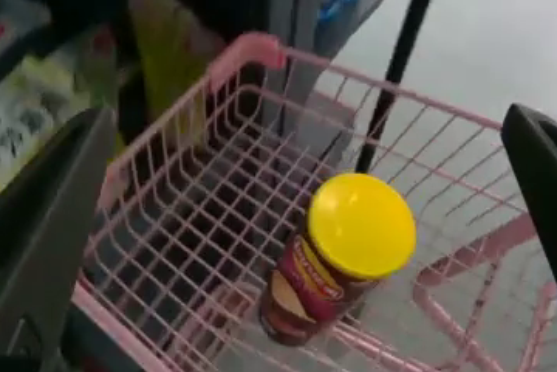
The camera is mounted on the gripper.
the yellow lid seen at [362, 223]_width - 7.1 cm
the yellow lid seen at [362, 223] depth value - 33.1 cm
